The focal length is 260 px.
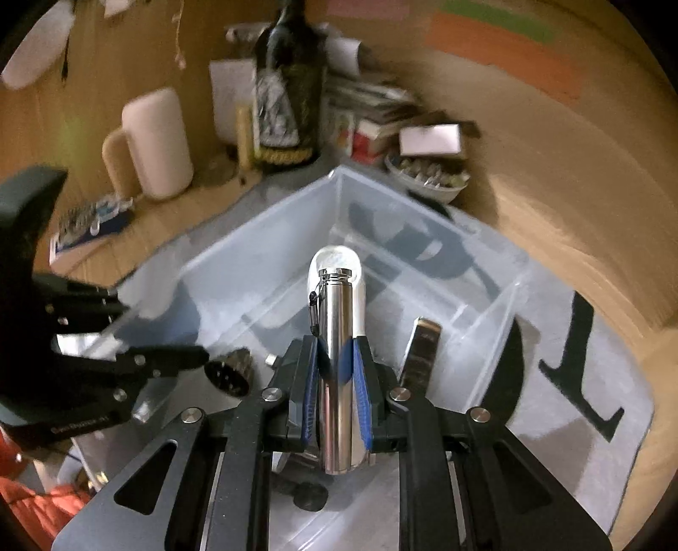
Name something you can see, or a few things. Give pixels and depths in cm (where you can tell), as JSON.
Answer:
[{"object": "orange sleeve", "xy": [38, 509]}, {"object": "polished metal cylinder", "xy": [339, 339], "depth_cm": 11.3}]

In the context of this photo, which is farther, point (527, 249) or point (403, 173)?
point (527, 249)

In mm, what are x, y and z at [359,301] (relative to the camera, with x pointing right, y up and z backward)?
(18, -13, -170)

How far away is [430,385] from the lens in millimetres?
170

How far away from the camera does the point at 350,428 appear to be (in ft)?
0.361

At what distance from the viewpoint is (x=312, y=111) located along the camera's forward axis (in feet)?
0.780

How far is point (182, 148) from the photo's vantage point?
0.276 meters

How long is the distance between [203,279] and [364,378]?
0.357ft

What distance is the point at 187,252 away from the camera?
23.2 centimetres

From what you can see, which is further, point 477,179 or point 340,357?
point 477,179

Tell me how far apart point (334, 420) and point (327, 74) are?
32.1 cm

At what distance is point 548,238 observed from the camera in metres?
0.268

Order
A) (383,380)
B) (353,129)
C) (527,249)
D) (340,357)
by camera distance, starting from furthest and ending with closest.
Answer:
(527,249) → (353,129) → (340,357) → (383,380)

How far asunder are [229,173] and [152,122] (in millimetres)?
151

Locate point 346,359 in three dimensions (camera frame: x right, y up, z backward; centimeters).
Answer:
(0.6, -3.4, -11.0)

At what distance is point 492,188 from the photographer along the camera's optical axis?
294 millimetres

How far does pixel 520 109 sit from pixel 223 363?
0.392m

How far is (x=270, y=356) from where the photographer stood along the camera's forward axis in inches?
6.92
